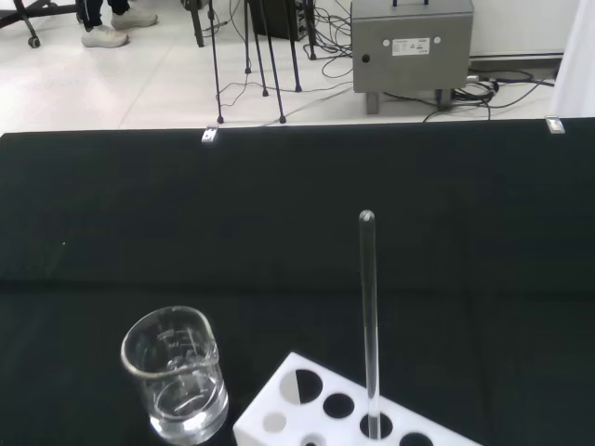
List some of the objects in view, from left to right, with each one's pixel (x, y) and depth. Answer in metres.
- white shoe: [102, 36], 3.134 m
- white shoe: [135, 16], 3.319 m
- glass beaker: [171, 353], 0.486 m
- metal clip: [209, 135], 0.871 m
- gray metal box: [411, 46], 2.150 m
- metal clip: [555, 125], 0.808 m

